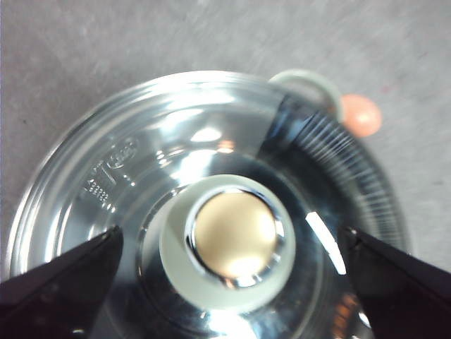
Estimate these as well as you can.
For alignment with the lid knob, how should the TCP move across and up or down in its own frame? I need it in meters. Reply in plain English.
The lateral and vertical move bringing the gripper in line with the lid knob is 0.001 metres left and 0.010 metres down.
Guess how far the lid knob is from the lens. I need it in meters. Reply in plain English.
Looking through the camera, the lid knob is about 0.145 metres away.
